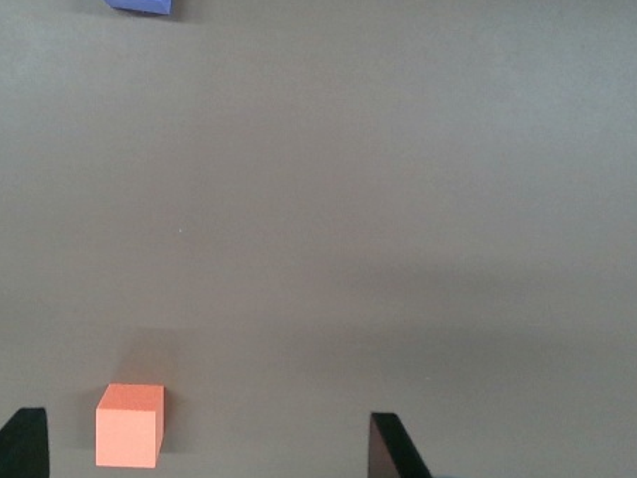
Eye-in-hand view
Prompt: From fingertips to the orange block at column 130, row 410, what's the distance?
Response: approximately 42.2 cm

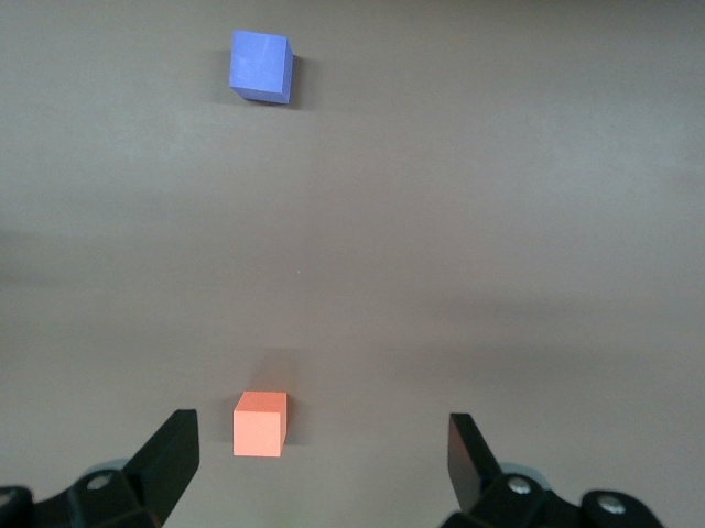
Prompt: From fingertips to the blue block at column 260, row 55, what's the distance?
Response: approximately 43.5 cm

